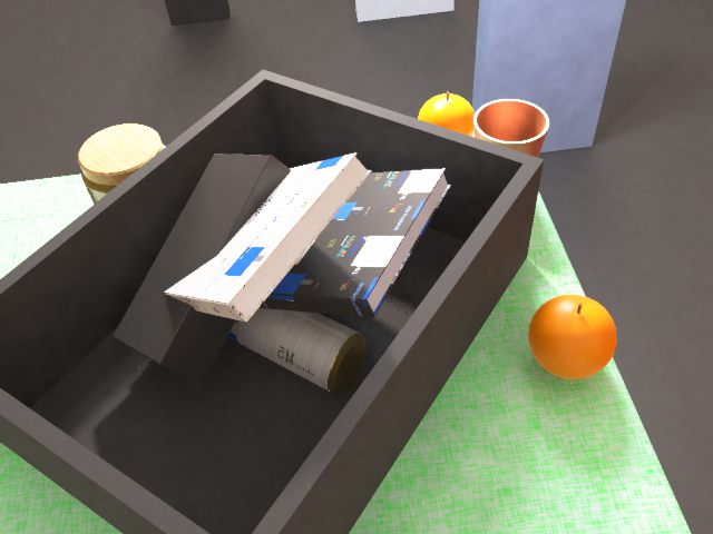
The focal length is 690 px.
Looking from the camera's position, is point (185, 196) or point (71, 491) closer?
point (71, 491)

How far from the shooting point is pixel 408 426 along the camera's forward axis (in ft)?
1.74

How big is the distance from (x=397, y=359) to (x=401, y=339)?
1.6 centimetres

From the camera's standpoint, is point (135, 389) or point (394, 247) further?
point (135, 389)

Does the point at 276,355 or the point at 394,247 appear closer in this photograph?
the point at 394,247

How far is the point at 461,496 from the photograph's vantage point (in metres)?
0.51

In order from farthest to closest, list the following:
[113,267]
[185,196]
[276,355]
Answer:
[185,196] → [113,267] → [276,355]

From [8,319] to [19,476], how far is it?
12.6cm

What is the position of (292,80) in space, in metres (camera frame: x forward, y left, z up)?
(0.684, 0.063, 0.184)

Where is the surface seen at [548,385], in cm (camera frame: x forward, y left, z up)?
(57.2, -15.8, -9.8)

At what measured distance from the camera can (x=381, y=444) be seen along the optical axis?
0.49m

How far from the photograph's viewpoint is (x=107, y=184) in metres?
0.64

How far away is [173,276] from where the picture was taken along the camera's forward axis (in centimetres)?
55.6

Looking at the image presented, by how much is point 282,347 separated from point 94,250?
0.588ft

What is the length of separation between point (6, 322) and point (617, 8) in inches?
67.68

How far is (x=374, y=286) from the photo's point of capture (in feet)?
1.60

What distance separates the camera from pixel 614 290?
5.707ft

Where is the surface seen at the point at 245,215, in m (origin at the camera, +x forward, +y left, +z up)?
(0.536, 0.086, 0.040)

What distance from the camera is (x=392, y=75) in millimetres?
2454

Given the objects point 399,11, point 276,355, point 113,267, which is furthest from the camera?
point 399,11

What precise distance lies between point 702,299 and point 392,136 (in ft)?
4.44

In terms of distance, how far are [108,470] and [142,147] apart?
335mm

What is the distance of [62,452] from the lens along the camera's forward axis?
0.42 metres
